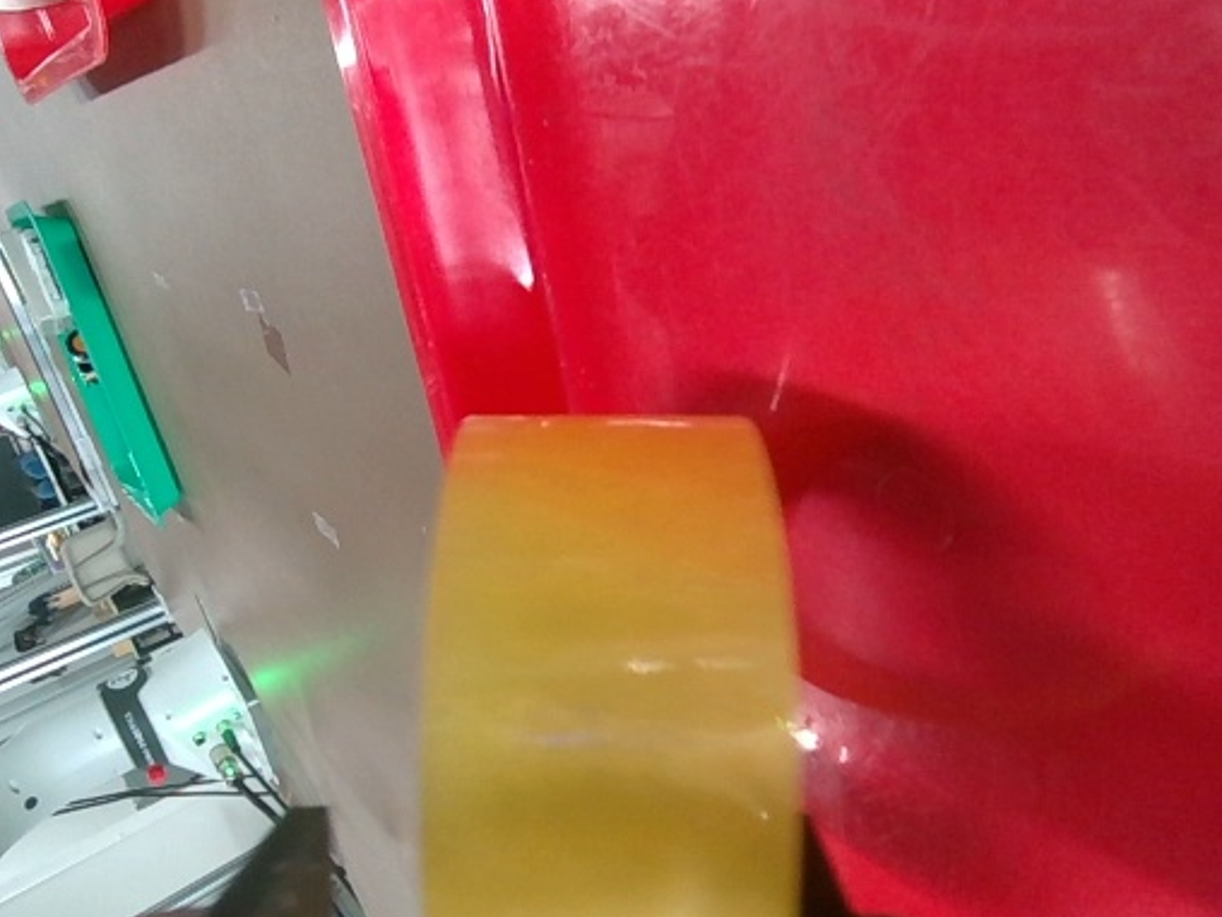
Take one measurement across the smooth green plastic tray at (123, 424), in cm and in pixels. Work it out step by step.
True span ≈ 31.2 cm
Edges: (35, 212), (158, 521)
Span in the image = √((158 − 35)² + (521 − 212)²) = 333 px
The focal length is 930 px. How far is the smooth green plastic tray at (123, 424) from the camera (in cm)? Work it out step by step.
Distance = focal length × true span ÷ span in the image = 930 × 31.2 ÷ 333 = 87.1 cm
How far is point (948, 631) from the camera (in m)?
0.170
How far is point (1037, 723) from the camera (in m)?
0.161
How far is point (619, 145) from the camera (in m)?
0.191
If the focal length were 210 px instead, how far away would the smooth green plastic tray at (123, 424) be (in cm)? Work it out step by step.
Distance = focal length × true span ÷ span in the image = 210 × 31.2 ÷ 333 = 19.7 cm
